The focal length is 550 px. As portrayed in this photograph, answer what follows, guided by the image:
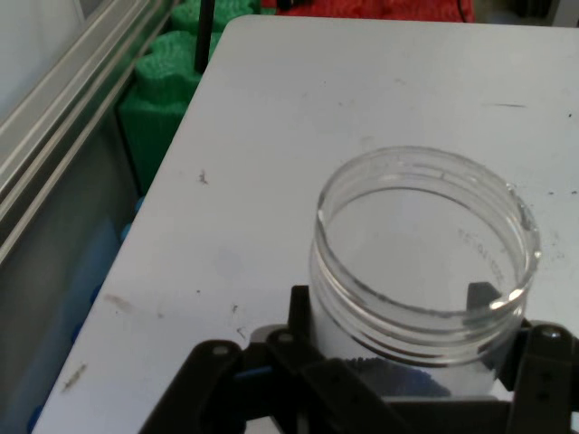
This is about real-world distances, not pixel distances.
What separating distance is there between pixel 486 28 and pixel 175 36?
37.9 cm

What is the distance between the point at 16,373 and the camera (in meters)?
0.642

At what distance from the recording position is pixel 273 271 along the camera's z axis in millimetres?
369

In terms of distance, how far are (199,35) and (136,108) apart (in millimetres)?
118

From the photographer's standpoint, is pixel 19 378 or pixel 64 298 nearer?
pixel 19 378

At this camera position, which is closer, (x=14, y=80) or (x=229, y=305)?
(x=229, y=305)

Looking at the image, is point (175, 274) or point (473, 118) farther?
point (473, 118)

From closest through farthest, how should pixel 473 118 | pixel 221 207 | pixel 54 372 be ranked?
pixel 221 207
pixel 473 118
pixel 54 372

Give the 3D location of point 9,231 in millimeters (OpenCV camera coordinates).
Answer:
(-234, 12, 461)

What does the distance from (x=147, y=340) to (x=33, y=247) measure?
38.6 centimetres

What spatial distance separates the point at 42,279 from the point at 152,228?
1.154 ft

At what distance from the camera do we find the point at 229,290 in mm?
358

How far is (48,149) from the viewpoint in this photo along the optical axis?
19.95 inches

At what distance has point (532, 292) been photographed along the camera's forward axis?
1.161 ft

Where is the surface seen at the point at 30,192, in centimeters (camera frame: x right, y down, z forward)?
(-22.8, -2.2, 48.5)

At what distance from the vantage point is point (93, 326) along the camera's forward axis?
34.0cm

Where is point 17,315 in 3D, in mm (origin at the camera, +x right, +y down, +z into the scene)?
(-311, 112, 632)

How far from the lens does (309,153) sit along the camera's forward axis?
0.460 meters

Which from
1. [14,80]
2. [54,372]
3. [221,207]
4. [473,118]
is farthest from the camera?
[54,372]

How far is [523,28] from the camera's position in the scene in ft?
1.999

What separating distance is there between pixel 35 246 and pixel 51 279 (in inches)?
2.53

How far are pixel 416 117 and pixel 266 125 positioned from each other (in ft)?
0.444

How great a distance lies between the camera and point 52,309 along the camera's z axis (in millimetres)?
708
